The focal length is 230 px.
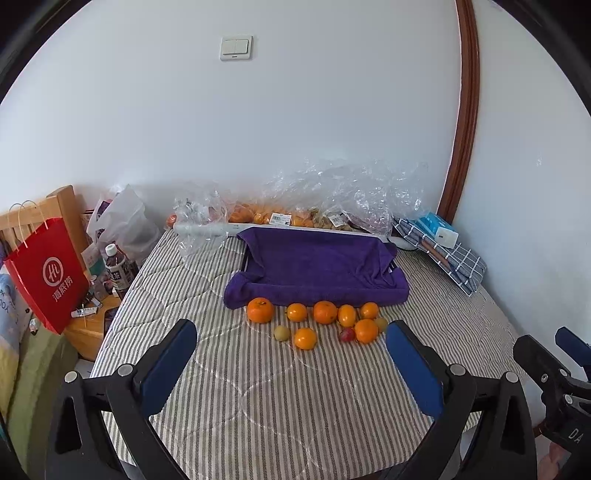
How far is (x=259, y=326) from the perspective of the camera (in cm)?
35.1

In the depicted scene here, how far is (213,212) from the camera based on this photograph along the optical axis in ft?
1.714

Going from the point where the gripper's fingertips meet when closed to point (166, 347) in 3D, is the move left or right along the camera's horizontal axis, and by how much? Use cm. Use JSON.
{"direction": "left", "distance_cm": 5.2}

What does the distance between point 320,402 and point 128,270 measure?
521mm

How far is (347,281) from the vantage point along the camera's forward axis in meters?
0.458

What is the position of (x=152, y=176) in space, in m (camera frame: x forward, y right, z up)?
(0.593, -0.445, 0.254)

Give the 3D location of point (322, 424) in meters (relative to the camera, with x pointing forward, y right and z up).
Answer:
(0.225, 0.038, -0.209)

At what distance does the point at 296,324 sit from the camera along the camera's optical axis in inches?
14.22

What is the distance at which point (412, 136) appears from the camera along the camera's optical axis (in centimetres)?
60.0

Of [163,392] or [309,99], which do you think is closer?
[163,392]

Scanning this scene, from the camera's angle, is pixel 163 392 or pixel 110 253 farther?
pixel 110 253

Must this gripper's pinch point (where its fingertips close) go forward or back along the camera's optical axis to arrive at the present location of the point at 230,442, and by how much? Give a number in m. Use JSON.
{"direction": "forward", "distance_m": 0.062}

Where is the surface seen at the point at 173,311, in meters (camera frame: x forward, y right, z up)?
(0.350, -0.206, -0.096)

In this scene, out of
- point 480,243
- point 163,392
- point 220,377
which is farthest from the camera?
point 480,243

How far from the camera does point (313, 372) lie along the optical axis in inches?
11.34

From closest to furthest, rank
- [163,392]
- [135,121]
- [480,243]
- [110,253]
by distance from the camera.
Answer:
[163,392] < [110,253] < [135,121] < [480,243]

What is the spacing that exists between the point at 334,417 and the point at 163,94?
32.89 inches

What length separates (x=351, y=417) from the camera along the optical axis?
23.3 cm

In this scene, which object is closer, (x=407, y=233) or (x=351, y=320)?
(x=351, y=320)

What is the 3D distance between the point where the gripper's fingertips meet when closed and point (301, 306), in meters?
0.238

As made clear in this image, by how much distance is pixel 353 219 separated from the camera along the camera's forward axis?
593 mm

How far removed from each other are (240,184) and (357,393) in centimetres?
60.9

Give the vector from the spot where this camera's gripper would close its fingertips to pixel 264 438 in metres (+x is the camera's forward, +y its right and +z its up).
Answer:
(0.073, -0.032, -0.181)

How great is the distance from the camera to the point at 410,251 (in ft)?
1.919

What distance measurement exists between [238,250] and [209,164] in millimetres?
294

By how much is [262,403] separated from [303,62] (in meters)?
0.764

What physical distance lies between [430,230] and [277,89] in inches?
24.05
